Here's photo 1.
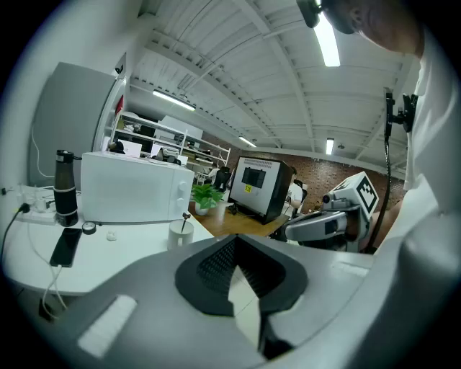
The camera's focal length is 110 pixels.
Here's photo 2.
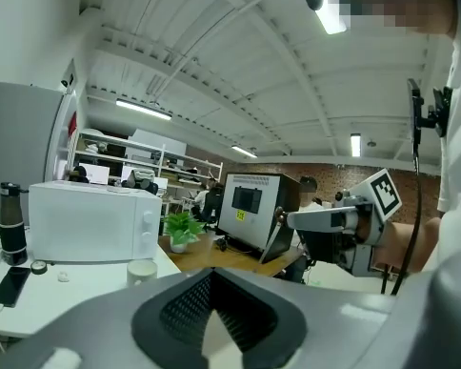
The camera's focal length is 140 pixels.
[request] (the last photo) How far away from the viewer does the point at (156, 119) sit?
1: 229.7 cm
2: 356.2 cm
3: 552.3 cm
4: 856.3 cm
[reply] 2
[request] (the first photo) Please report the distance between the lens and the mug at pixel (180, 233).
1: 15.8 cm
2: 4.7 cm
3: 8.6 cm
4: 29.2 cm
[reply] 4
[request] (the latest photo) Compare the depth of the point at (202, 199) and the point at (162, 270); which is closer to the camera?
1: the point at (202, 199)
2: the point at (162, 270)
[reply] 2
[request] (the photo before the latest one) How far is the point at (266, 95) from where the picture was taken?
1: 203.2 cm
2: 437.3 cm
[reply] 1
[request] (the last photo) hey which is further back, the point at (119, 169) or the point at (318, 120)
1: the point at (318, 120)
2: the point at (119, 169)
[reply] 2
